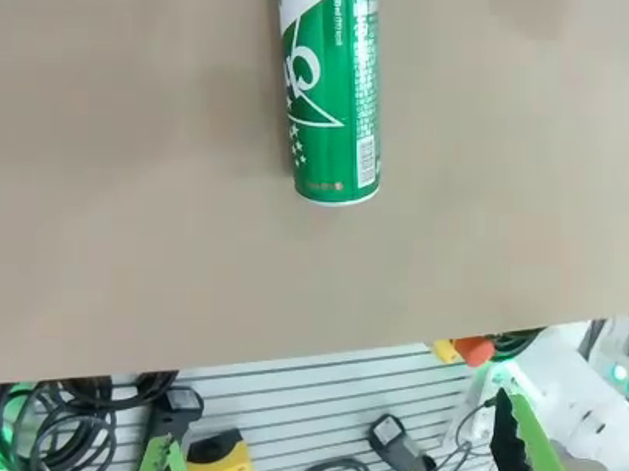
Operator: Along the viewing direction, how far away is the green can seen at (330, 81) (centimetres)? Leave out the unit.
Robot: 28.4
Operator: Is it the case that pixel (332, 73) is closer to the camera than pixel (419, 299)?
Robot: Yep.
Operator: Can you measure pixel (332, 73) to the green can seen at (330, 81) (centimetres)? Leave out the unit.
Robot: 0.4
